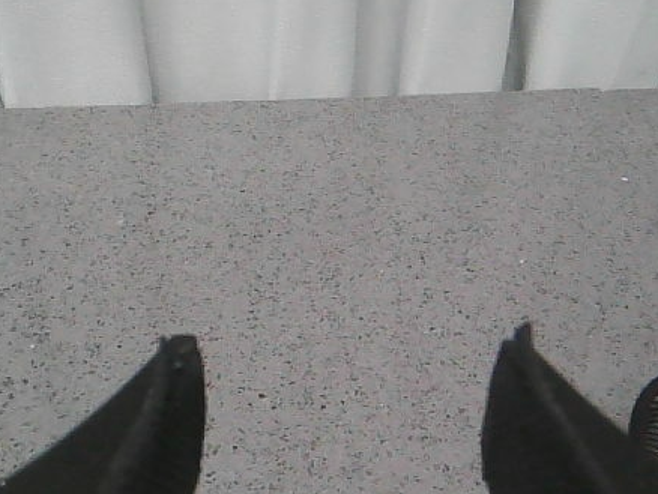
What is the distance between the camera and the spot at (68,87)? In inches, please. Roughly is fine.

21 inches from the camera.

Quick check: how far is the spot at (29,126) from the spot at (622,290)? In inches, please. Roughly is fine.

About 16 inches.

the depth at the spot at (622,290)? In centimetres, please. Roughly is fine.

The camera is 46 centimetres from the spot at (622,290).

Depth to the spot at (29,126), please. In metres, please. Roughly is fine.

Somewhere near 0.53 metres.

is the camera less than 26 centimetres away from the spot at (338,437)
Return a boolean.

false

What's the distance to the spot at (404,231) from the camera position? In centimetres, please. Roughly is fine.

The camera is 48 centimetres from the spot at (404,231).

